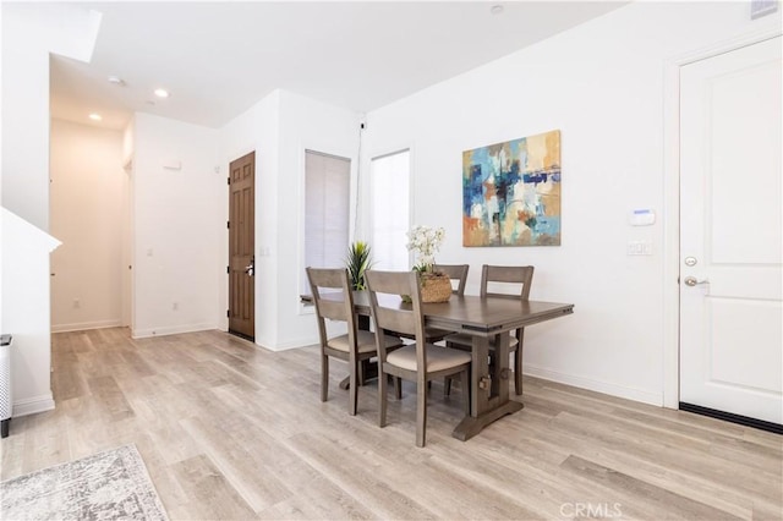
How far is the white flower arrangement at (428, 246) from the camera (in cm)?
253.9
